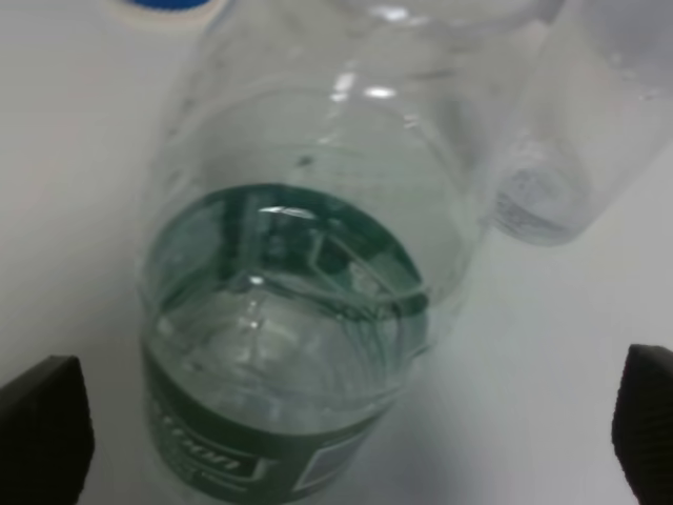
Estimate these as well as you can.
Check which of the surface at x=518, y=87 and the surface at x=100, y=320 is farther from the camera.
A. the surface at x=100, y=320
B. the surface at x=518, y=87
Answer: B.
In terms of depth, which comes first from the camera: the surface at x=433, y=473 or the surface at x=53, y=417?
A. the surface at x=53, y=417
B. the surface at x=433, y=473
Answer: A.
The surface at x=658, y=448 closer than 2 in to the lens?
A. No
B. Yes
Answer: A.
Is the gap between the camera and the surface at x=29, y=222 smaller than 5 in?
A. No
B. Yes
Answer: A.
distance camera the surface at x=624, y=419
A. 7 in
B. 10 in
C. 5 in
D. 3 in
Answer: C.
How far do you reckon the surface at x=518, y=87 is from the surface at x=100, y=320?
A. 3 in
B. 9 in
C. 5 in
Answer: B.
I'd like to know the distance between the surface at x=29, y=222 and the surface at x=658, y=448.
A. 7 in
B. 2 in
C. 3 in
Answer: A.
